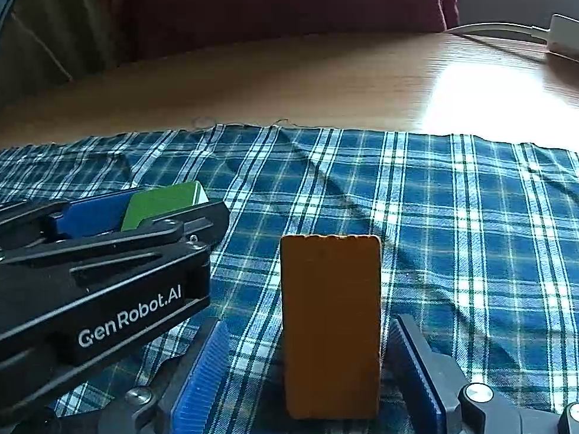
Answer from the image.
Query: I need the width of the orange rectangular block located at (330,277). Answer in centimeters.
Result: approx. 2.9 centimetres
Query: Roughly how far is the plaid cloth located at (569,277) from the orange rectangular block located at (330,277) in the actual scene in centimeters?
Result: approx. 10.8 centimetres
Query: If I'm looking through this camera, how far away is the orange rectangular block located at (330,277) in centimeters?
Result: approx. 10.5 centimetres
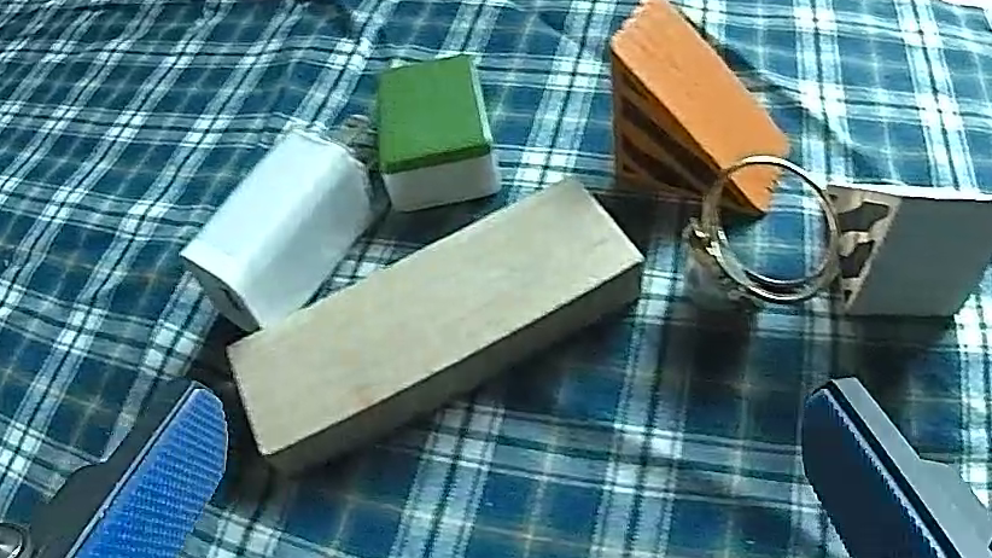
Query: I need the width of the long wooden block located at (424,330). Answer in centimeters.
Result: approx. 3.2 centimetres
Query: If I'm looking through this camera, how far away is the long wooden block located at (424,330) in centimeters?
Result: approx. 15.2 centimetres
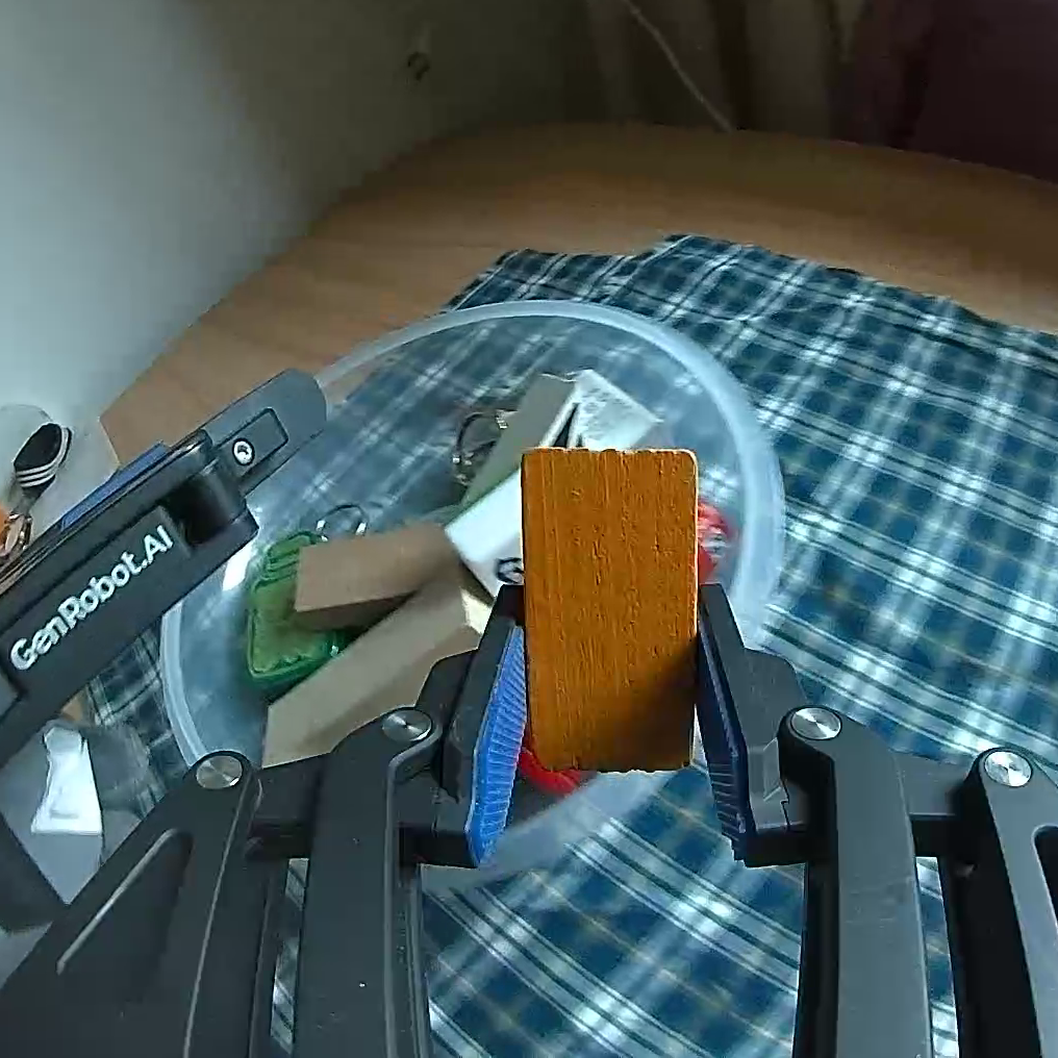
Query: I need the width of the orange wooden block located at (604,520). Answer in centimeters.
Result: approx. 2.9 centimetres
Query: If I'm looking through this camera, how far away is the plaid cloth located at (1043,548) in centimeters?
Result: approx. 17.3 centimetres
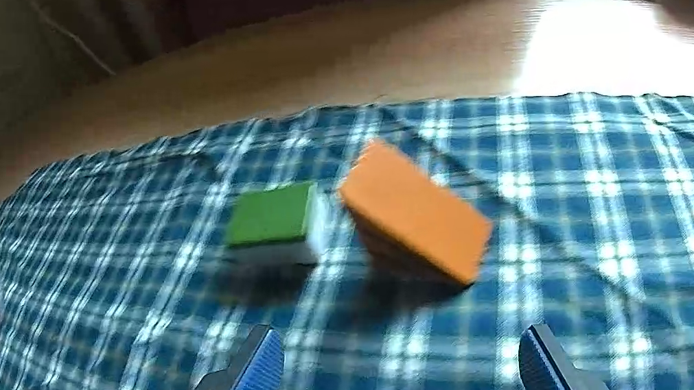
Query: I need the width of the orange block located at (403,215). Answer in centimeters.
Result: approx. 3.5 centimetres
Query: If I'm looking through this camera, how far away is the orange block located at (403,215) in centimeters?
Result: approx. 14.6 centimetres
